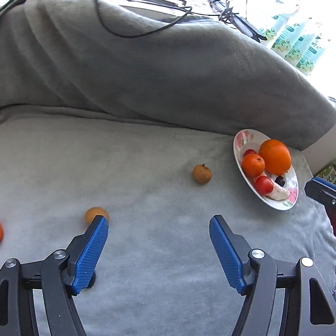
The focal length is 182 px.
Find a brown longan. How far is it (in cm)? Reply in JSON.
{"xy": [202, 174], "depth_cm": 25.8}
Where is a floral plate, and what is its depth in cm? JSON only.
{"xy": [238, 142], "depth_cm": 31.5}
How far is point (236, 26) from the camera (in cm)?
22.7
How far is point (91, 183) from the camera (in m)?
0.23
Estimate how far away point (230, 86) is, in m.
0.24
